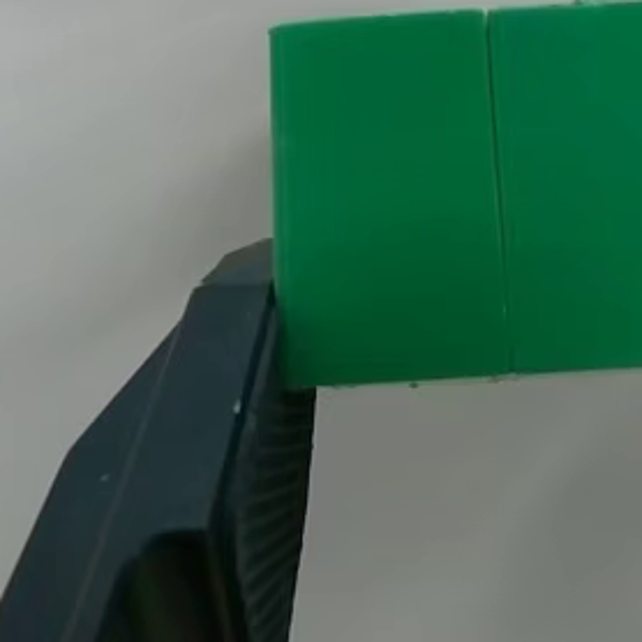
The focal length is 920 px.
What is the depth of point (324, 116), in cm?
8.1
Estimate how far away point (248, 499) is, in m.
0.064
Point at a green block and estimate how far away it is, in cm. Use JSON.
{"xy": [391, 294], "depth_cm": 7.7}
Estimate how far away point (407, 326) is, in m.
0.077
